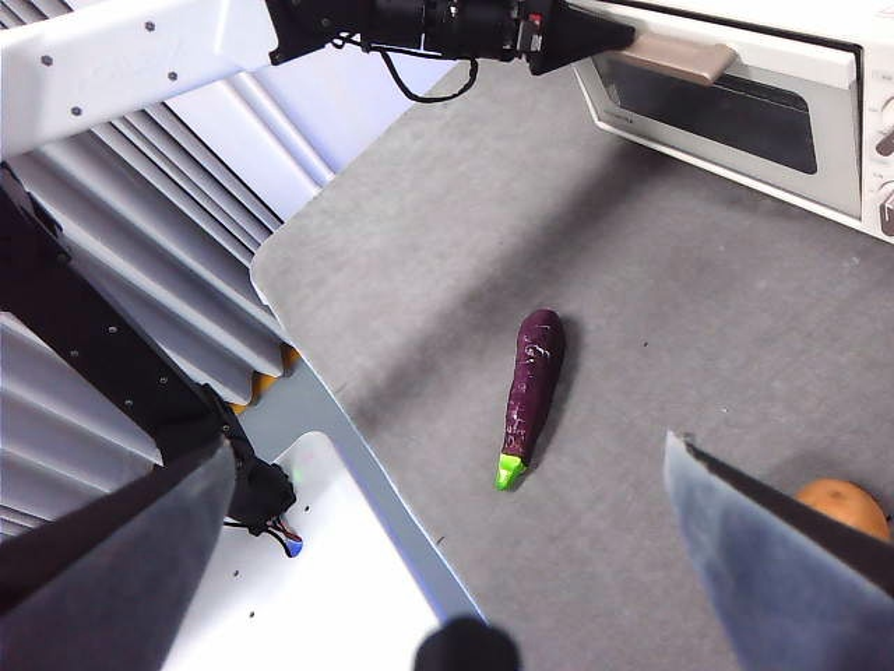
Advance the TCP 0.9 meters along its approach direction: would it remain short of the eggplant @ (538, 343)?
no
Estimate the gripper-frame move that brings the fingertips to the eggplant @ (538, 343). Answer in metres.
0.072 meters right, 0.138 meters down and 0.402 meters forward
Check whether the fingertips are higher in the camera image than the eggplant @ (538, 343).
no
